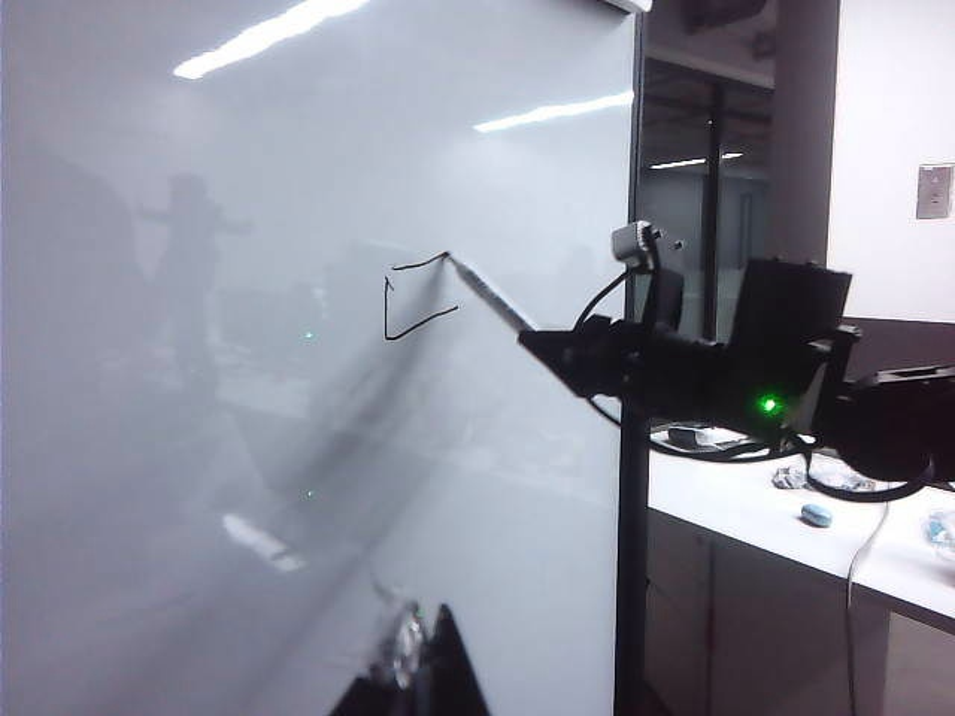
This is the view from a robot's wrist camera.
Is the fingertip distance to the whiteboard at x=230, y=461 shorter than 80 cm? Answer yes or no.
Yes.
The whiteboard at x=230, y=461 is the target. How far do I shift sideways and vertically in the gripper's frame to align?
Left 17.6 cm, down 21.4 cm.
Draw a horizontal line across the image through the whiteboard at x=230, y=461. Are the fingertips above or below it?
Below.
